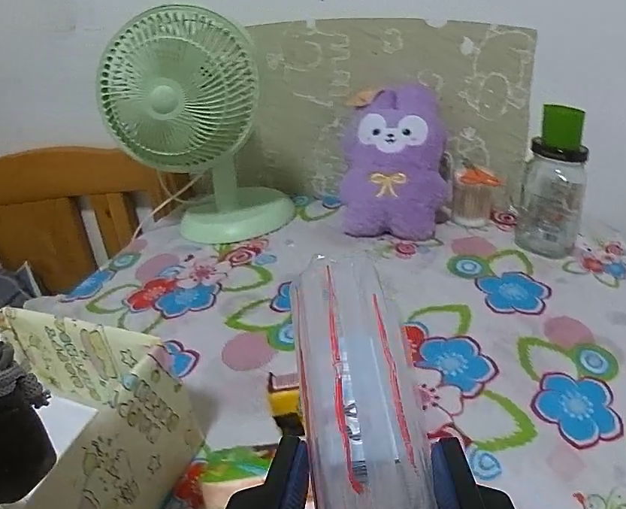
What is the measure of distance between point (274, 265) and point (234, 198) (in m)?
0.165

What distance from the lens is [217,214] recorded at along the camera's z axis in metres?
0.661

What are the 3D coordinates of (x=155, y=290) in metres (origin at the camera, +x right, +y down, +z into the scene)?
(-0.189, 0.038, 0.535)

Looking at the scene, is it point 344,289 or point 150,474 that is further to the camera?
point 150,474

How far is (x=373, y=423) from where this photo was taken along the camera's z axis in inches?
4.10

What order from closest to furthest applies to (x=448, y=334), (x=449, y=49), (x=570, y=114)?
1. (x=448, y=334)
2. (x=570, y=114)
3. (x=449, y=49)

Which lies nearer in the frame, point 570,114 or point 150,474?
point 150,474

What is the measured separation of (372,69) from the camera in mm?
643

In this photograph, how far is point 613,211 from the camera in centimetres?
60.8

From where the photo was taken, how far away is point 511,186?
571 millimetres

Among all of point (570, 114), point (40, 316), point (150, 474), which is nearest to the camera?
point (150, 474)

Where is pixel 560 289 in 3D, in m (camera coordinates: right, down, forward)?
(0.275, 0.031, 0.463)

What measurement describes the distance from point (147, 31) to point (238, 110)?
0.502 feet

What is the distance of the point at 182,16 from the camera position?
46.6 centimetres

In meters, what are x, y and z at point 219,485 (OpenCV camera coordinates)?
(-0.057, 0.130, 0.240)

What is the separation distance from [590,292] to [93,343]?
0.494 m

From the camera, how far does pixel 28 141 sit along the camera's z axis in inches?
35.23

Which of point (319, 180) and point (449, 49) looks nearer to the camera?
point (449, 49)

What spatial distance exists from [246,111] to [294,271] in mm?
198

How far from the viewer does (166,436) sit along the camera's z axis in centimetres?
27.3

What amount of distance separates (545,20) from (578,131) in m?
0.198

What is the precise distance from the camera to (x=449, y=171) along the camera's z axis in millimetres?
615

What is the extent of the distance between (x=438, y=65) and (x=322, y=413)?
24.18 inches
